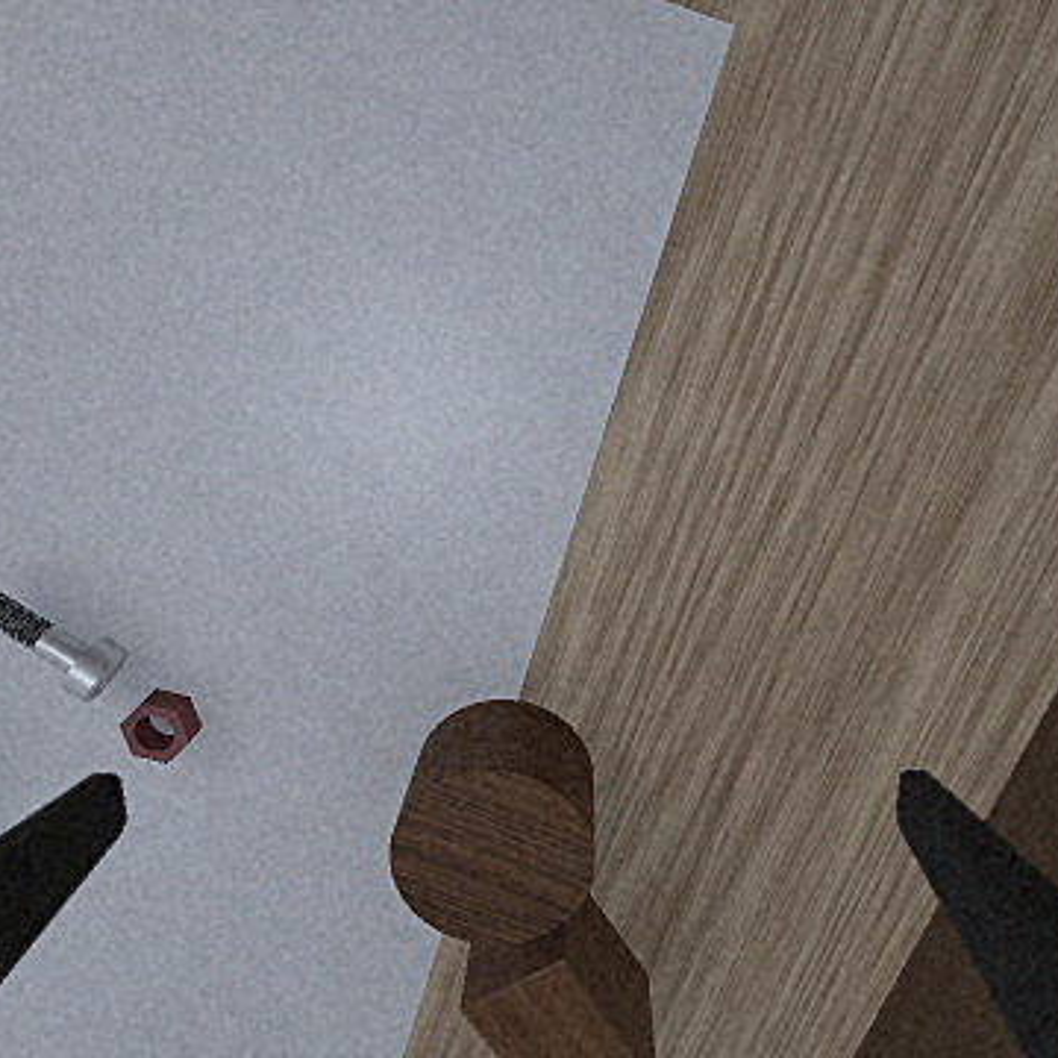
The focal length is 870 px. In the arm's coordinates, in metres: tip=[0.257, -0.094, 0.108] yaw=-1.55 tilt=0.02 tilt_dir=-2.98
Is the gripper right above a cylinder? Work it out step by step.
Cylinder: at (498, 824)
Where the gripper would land: (554, 484)
Offset right in the image ≈ -0.016 m
Offset up in the image ≈ -0.088 m
Image right, in the arm's axes = (cos(yaw), sin(yaw)) = (cos(-1.55), sin(-1.55)) = (0.021, -1.000)
Image up, in the arm's axes = (-sin(yaw), cos(yaw)) = (1.000, 0.021)
Move = offset right × image right + offset up × image up = -0.016 × (0.021, -1.000) + (-0.088) × (1.000, 0.021) = (-0.088, 0.014) m
Target = tip + move = (0.257, -0.094) + (-0.088, 0.014) = (0.169, -0.080) m
Distance to move = √((-0.088)² + 0.014²) = 0.089 m
Lined up (within 0.02 m)? 0.089 ≥ 0.02, so no
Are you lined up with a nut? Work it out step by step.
Nut: at (151, 736)
Where the gripper would land: (554, 484)
Offset right in the image ≈ -0.131 m
Offset up in the image ≈ -0.080 m
Image right, in the arm's axes = (cos(yaw), sin(yaw)) = (cos(-1.55), sin(-1.55)) = (0.021, -1.000)
Image up, in the arm's axes = (-sin(yaw), cos(yaw)) = (1.000, 0.021)
Move = offset right × image right + offset up × image up = -0.131 × (0.021, -1.000) + (-0.080) × (1.000, 0.021) = (-0.083, 0.129) m
Target = tip + move = (0.257, -0.094) + (-0.083, 0.129) = (0.174, 0.035) m
Distance to move = √((-0.083)² + 0.129²) = 0.153 m
Lined up (within 0.02 m)? 0.153 ≥ 0.02, so no
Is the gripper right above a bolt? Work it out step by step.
Bolt: at (57, 648)
Where the gripper would land: (554, 484)
Offset right in the image ≈ -0.149 m
Offset up in the image ≈ -0.045 m
Image right, in the arm's axes = (cos(yaw), sin(yaw)) = (cos(-1.55), sin(-1.55)) = (0.021, -1.000)
Image up, in the arm's axes = (-sin(yaw), cos(yaw)) = (1.000, 0.021)
Move = offset right × image right + offset up × image up = -0.149 × (0.021, -1.000) + (-0.045) × (1.000, 0.021) = (-0.048, 0.148) m
Target = tip + move = (0.257, -0.094) + (-0.048, 0.148) = (0.209, 0.054) m
Distance to move = √((-0.048)² + 0.148²) = 0.156 m
Lined up (within 0.02 m)? 0.156 ≥ 0.02, so no
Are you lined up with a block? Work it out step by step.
Block: at (562, 994)
Where the gripper would land: (554, 484)
Offset right in the image ≈ 0.001 m
Offset up in the image ≈ -0.146 m
Image right, in the arm's axes = (cos(yaw), sin(yaw)) = (cos(-1.55), sin(-1.55)) = (0.021, -1.000)
Image up, in the arm's axes = (-sin(yaw), cos(yaw)) = (1.000, 0.021)
Move = offset right × image right + offset up × image up = 0.001 × (0.021, -1.000) + (-0.146) × (1.000, 0.021) = (-0.146, -0.004) m
Target = tip + move = (0.257, -0.094) + (-0.146, -0.004) = (0.111, -0.098) m
Distance to move = √((-0.146)² + (-0.004)²) = 0.146 m
Lined up (within 0.02 m)? 0.146 ≥ 0.02, so no
